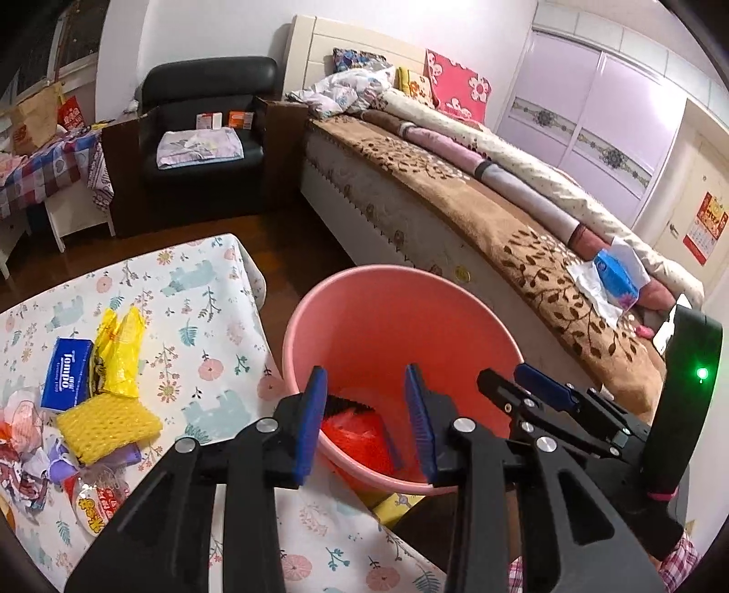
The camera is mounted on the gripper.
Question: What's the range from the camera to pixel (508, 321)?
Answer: It's 49.7 centimetres away.

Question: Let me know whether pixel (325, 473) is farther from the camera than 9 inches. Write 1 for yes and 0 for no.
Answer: 0

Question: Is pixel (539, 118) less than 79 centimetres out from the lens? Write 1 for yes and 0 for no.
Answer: 0

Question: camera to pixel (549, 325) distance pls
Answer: Maybe 40.7 centimetres.

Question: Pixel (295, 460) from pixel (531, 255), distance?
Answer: It comes to 55.1 centimetres.

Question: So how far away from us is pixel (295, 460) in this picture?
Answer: I'd estimate 6.7 centimetres.

